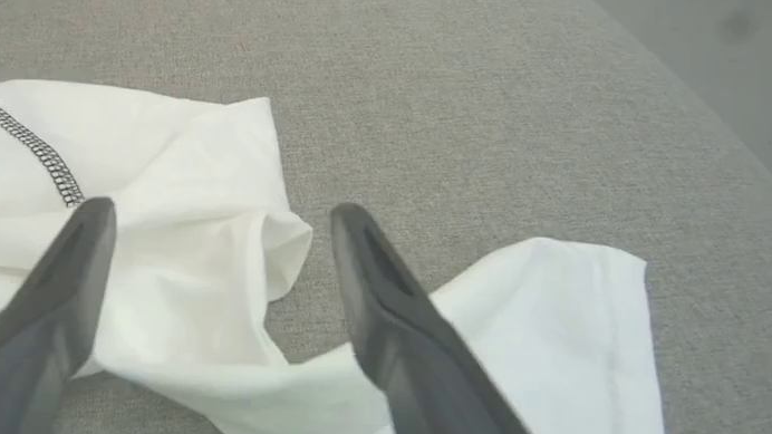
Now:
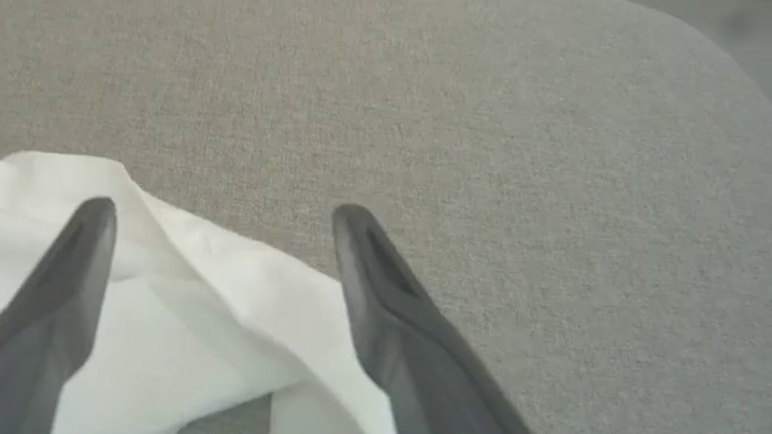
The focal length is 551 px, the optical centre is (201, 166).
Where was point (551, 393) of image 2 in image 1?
[385, 194]
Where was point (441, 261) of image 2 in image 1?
[284, 125]
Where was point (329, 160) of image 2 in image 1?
[186, 77]
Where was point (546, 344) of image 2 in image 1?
[377, 163]
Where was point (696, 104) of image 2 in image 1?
out of view
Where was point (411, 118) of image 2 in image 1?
[251, 38]
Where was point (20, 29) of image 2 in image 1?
out of view
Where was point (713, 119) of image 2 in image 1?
out of view
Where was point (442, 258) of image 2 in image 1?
[285, 123]
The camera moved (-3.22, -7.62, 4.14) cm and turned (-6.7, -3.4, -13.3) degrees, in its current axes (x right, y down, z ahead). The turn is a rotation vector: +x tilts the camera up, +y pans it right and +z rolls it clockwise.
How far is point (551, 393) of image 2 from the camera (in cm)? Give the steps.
Match in image 1: (385, 194)
Lens distortion: small
Without the rotation = (385, 194) rotated by (6.7, 3.4, 13.3) degrees = (417, 176)
Shift in y = 176 − 393 = -217 px
Pixels from centre = 176 − 166 = 10 px
Depth = (focal length × move down − pixels from centre × move ahead) ÷ shift = (551 × (-7.62) − 10 × 4.14) ÷ (-217) = (-4198.62 − 41.4) ÷ (-217) = -4240.02 ÷ (-217) = 19.5 cm
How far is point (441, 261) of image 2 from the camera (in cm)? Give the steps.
Match in image 1: (284, 125)
Lens distortion: small
Without the rotation = (284, 125) rotated by (6.7, 3.4, 13.3) degrees = (334, 84)
Shift in y = 84 − 261 = -177 px
Pixels from centre = 84 − 166 = -82 px
Depth = (focal length × move down − pixels from centre × move ahead) ÷ shift = (551 × (-7.62) − (-82) × 4.14) ÷ (-177) = (-4198.62 − (-339.48)) ÷ (-177) = -3859.14 ÷ (-177) = 21.8 cm
